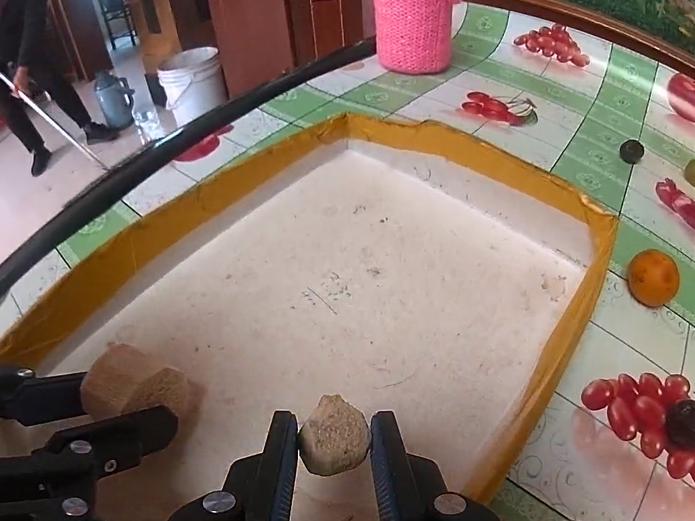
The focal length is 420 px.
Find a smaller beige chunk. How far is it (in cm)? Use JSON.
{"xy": [333, 439], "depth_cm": 11.4}
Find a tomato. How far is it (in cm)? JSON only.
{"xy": [597, 394], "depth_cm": 16.1}
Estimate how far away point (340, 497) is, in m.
0.15
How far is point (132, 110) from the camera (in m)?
1.99
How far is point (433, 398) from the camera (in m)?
0.17
